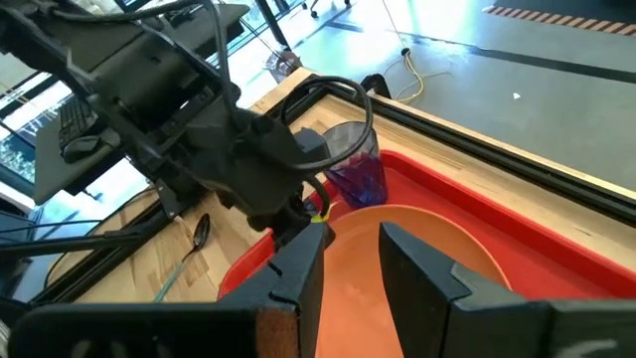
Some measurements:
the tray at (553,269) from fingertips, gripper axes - right 23.3 cm, then down 15.4 cm, then forward 19.0 cm
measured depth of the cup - 40.7 cm
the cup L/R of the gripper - right
